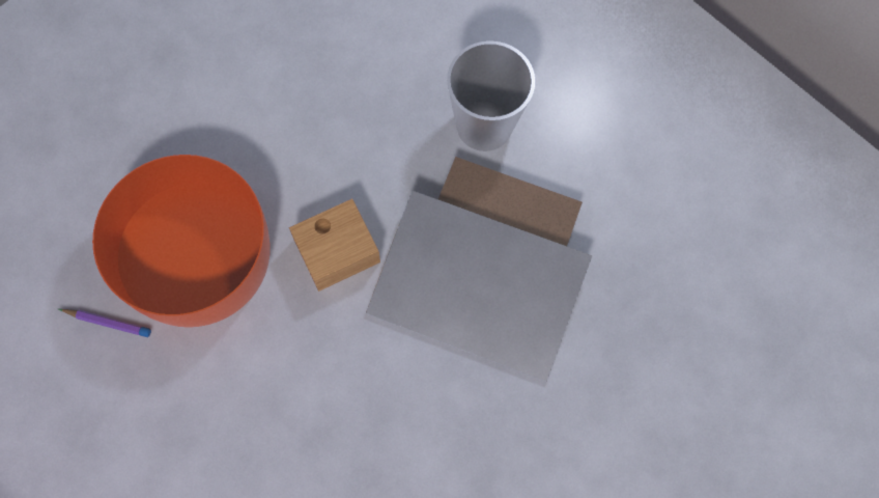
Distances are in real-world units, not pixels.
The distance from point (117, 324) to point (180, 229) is 4 inches.
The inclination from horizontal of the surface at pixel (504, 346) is 13 degrees.
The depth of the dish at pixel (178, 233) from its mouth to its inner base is 2 inches.
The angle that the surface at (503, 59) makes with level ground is 83 degrees.
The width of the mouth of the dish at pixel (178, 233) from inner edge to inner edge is 6 inches.
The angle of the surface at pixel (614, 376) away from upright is 90 degrees.
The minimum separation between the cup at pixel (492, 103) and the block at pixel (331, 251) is 5 inches.
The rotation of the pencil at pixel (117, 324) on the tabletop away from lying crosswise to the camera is 15 degrees.
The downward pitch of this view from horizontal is 72 degrees.
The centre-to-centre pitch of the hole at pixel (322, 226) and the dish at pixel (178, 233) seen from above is 5 inches.
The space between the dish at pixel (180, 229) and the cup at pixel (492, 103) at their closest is 8 inches.
